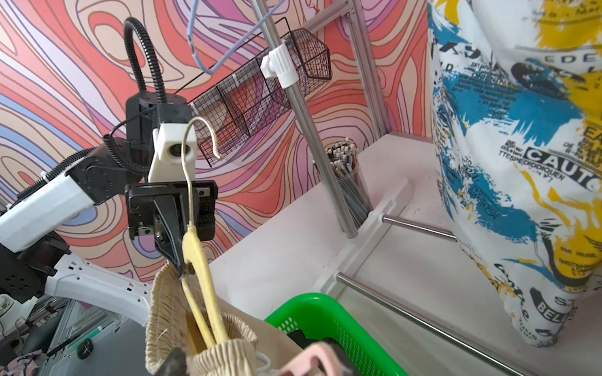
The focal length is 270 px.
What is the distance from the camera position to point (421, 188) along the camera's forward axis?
0.689 meters

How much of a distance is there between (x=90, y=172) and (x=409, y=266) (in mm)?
542

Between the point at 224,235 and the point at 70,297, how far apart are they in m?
0.475

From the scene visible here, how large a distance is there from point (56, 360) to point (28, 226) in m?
0.679

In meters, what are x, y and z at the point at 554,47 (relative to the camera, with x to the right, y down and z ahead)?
(0.177, -0.092, 0.238)

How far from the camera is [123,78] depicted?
601 mm

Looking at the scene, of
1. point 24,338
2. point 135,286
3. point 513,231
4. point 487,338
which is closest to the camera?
point 513,231

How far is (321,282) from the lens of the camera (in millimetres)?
529

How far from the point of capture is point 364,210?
0.626m

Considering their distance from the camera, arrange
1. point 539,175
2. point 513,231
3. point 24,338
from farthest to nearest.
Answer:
point 24,338 > point 513,231 > point 539,175

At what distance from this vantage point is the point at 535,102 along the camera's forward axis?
0.919ft

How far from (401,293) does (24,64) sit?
87.0cm

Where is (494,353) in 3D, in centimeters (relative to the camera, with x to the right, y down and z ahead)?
(24.2, 19.9, 38.5)

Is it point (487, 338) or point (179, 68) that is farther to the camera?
point (179, 68)

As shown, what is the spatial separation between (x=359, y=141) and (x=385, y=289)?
56.7 cm

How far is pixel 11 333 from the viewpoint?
87.1 cm

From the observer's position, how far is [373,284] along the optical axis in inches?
20.99

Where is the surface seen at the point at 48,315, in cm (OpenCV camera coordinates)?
(-104.6, 49.4, 93.6)

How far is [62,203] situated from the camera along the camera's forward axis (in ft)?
1.084

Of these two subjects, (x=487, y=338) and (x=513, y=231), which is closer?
(x=513, y=231)

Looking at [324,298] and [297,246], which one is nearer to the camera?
[324,298]

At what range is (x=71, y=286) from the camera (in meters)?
0.391

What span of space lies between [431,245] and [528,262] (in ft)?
0.681
